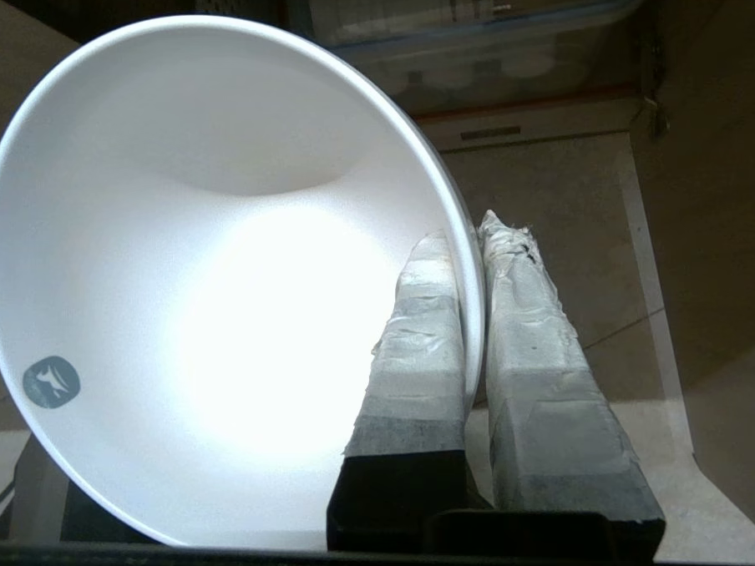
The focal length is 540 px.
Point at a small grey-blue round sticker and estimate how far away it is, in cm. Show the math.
Location: (50, 378)
Opposite edges: (39, 362), (64, 403)
Size in the image = √((64 - 39)² + (403 - 362)²) = 48 px
True size ≈ 1.2 cm
Depth = focal length · true size / size in the image = 540 · 1.2 / 48 = 13.5 cm
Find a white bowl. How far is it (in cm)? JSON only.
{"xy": [220, 188], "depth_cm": 15.3}
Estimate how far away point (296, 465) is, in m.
0.148
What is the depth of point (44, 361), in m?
0.129
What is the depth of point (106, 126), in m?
0.127
